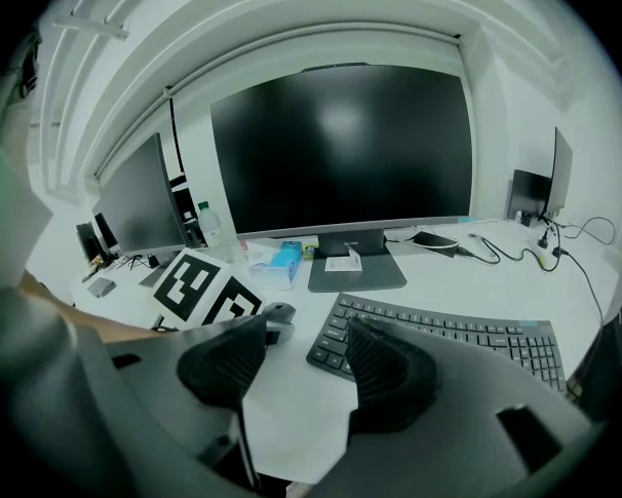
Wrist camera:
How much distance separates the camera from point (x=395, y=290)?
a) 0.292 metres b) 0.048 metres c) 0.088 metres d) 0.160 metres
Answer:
a) 0.292 metres
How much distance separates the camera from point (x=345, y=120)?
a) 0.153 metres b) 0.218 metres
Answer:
b) 0.218 metres
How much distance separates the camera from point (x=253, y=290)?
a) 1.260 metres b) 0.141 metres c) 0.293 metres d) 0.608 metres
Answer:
b) 0.141 metres
